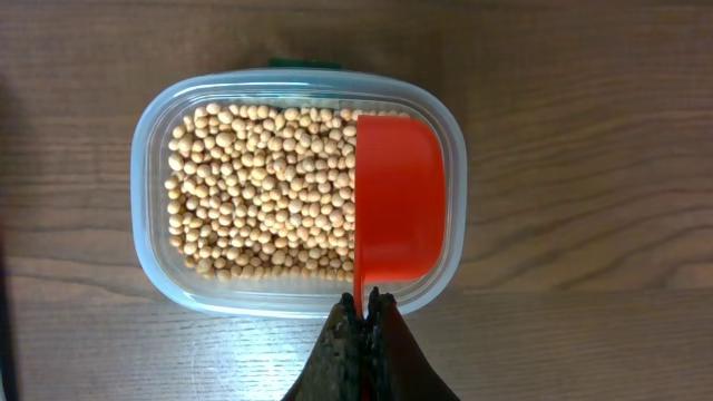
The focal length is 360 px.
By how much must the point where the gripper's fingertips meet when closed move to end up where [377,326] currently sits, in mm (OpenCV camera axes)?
(5, -8, -20)

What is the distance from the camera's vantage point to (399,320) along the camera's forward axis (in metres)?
0.079

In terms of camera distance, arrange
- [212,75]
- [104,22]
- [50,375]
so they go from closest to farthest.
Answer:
[212,75] → [104,22] → [50,375]

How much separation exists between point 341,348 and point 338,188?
129 millimetres

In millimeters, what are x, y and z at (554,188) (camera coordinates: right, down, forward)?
(138, -7, 247)

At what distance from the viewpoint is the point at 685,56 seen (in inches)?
9.46

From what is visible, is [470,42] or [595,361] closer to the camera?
[470,42]

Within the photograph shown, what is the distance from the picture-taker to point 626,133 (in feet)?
0.802

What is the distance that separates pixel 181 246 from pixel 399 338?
14.9cm

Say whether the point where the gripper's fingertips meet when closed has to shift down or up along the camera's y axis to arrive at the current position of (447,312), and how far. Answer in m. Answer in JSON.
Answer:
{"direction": "down", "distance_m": 0.045}

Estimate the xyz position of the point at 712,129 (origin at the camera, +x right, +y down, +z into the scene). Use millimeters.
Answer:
(246, -47, 246)

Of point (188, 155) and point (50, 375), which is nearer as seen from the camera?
point (188, 155)

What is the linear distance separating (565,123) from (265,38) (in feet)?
0.680

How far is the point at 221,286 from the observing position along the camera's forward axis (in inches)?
7.26

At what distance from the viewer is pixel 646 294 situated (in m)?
0.256

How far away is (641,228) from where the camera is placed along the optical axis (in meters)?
0.252

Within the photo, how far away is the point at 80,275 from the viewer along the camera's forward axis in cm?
24.6

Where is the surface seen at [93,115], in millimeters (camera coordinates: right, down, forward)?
(-171, -55, 236)

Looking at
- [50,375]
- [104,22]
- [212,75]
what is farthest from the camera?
[50,375]

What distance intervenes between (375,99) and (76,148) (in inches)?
8.06

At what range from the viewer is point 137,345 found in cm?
25.2

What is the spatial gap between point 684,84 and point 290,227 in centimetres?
27.8

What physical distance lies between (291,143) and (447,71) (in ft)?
0.390

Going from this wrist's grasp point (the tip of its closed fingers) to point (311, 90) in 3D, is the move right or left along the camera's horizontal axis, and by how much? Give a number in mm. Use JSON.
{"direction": "left", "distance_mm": 20}

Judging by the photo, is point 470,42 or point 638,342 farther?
point 638,342

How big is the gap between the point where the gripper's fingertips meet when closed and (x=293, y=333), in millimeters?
175

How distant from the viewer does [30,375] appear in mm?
253
